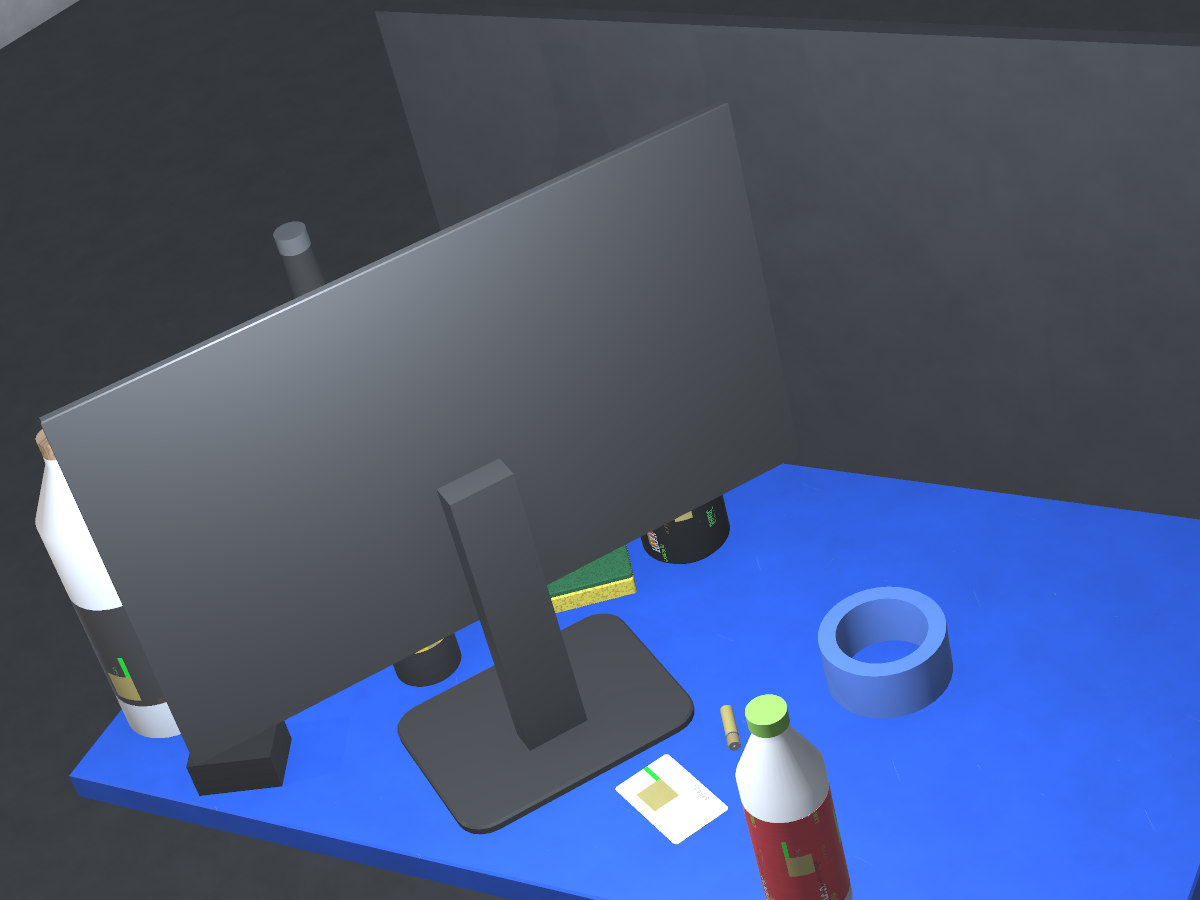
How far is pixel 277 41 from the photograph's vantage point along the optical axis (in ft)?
16.54

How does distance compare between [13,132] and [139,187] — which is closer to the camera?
[139,187]

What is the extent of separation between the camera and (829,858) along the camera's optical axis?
1.72 metres

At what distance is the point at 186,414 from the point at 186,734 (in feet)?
0.92

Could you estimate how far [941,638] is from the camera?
189.4 centimetres

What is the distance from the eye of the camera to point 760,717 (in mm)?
1648

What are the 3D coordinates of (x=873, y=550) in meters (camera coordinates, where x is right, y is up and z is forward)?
(0.240, -0.088, 2.065)

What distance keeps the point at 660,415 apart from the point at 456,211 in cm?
68.4

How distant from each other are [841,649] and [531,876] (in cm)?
32.0

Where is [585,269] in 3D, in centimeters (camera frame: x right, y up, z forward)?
(-1.1, 13.6, 176.9)

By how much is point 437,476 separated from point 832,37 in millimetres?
618

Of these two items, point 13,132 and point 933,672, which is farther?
point 13,132

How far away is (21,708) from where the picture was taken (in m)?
3.50

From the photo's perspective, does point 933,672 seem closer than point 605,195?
No

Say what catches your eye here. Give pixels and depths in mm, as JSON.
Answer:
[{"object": "monitor", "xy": [449, 470], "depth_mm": 1801}, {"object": "battery", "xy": [730, 727], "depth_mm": 1919}]

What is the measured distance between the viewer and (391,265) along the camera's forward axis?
1687mm

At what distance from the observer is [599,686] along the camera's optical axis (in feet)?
6.53

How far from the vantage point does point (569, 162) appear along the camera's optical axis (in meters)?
2.37
